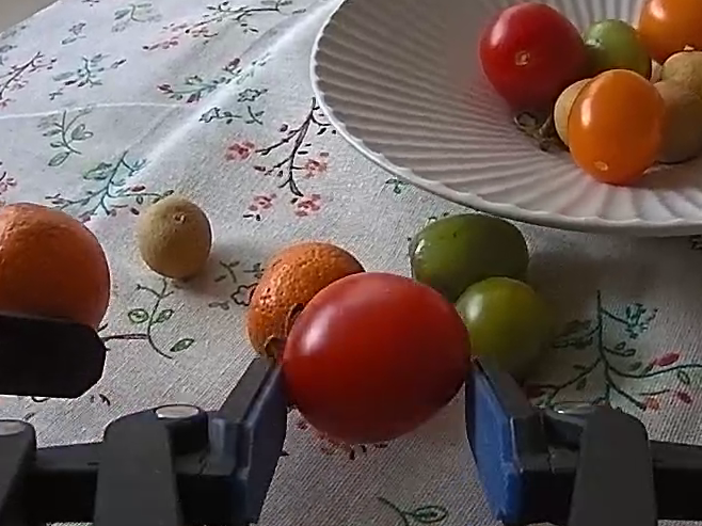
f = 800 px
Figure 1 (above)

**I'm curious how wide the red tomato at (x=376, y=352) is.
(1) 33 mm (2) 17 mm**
1

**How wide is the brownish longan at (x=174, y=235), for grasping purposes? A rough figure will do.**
26 mm

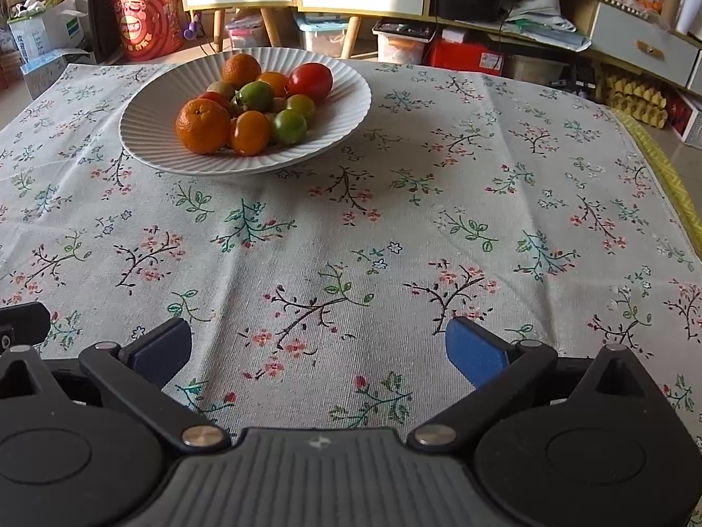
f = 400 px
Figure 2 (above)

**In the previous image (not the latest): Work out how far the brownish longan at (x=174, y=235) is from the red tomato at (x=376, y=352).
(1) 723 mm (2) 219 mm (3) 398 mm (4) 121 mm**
4

